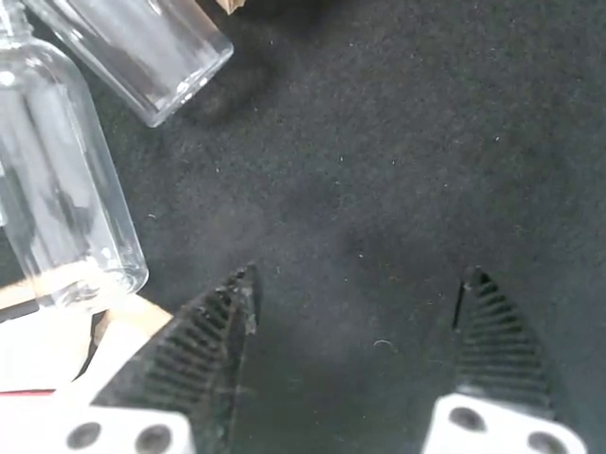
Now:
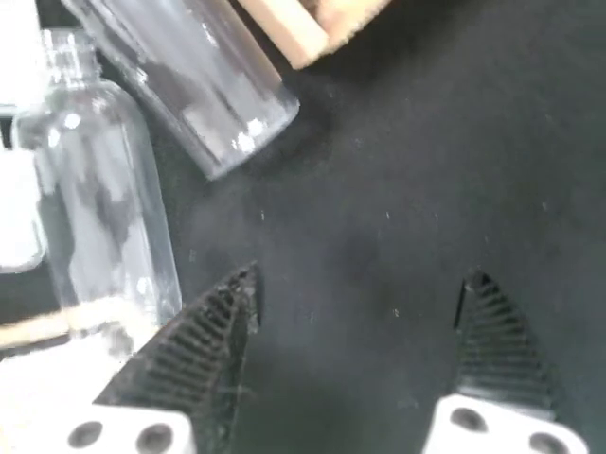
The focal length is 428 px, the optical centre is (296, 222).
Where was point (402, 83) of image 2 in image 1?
[343, 25]
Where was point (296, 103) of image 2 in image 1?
[230, 47]
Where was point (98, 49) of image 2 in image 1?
[27, 7]
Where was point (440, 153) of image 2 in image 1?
[387, 94]
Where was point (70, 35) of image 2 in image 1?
out of view
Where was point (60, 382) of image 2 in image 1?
[34, 349]
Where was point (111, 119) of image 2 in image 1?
[49, 80]
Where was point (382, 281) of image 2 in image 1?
[341, 226]
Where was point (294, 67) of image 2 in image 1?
[229, 12]
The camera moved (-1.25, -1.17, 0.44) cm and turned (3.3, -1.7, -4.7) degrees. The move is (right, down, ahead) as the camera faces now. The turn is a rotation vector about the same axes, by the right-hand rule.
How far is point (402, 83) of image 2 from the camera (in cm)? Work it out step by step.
Match in image 1: (343, 25)
Lens distortion: small
Without the rotation = (343, 25) rotated by (-3.3, 1.7, 4.7) degrees = (369, 58)
Parallax in x = 369 - 402 = -33 px
Pixels from centre = 369 - 296 = 73 px
Depth = (focal length · move right - pixels from centre · move ahead) / parallax = (428 · (-1.25) - 73 · 0.44) / (-33) = (-535 - 32.12) / (-33) = -567.12 / (-33) = 17.2 cm
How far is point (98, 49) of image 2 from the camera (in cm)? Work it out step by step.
Match in image 1: (27, 7)
Lens distortion: small
Without the rotation = (27, 7) rotated by (-3.3, 1.7, 4.7) degrees = (68, 21)
Parallax in x = 68 - 98 = -30 px
Pixels from centre = 68 - 296 = -228 px
Depth = (focal length · move right - pixels from centre · move ahead) / parallax = (428 · (-1.25) - (-228) · 0.44) / (-30) = (-535 - (-100.32)) / (-30) = -434.68 / (-30) = 14.5 cm
